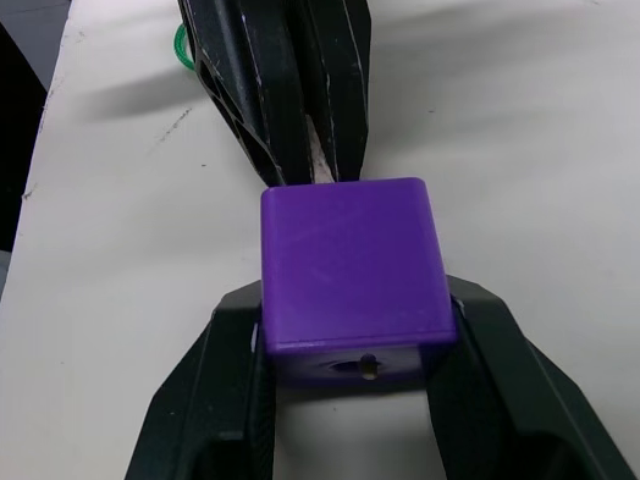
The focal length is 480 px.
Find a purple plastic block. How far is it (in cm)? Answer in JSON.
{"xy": [354, 285], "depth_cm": 7.3}
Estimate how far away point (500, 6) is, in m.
0.151
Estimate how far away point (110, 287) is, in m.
0.114
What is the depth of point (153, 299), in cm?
11.0
